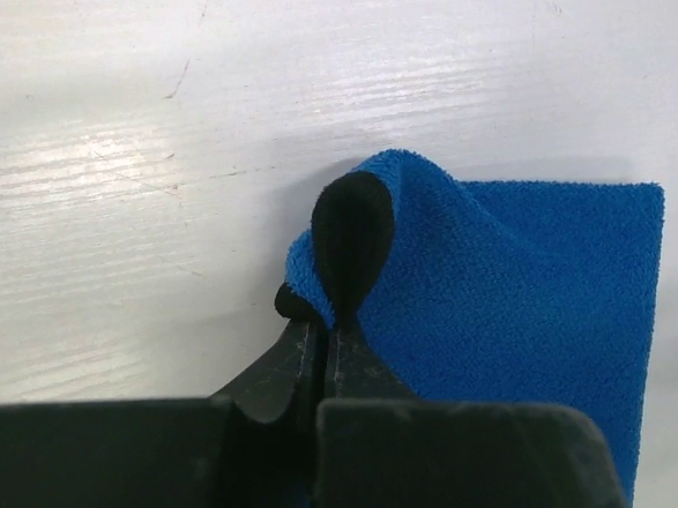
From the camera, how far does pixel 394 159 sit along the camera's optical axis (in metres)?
0.14

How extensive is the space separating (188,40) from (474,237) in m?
0.10

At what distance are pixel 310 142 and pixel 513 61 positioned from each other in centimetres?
7.3

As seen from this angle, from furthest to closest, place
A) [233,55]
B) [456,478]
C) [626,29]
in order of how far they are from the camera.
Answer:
[626,29], [233,55], [456,478]

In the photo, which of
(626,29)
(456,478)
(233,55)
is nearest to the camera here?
(456,478)

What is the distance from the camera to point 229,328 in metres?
0.15

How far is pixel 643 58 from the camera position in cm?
15.8

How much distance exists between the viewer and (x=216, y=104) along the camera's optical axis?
0.13 m

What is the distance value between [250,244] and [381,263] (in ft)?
0.14

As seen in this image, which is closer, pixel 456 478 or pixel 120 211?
pixel 456 478

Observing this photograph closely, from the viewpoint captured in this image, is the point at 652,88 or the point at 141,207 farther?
the point at 652,88

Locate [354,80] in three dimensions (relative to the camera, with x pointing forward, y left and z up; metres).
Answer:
(0.139, -0.005, 0.053)

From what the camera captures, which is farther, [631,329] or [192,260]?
[631,329]

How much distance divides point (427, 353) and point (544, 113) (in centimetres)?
9.1

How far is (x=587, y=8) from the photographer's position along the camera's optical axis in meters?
0.15

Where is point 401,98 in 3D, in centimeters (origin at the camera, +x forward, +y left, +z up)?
(14.3, -2.0, 4.9)

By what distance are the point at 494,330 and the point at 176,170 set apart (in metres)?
0.11

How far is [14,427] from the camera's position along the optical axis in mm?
33

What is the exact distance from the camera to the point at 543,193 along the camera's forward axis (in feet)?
0.50

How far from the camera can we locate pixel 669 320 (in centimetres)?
18.5

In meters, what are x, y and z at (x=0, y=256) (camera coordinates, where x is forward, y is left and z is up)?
(0.128, 0.096, -0.001)

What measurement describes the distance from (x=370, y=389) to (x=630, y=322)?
0.419 feet

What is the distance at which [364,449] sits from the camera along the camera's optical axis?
0.03m
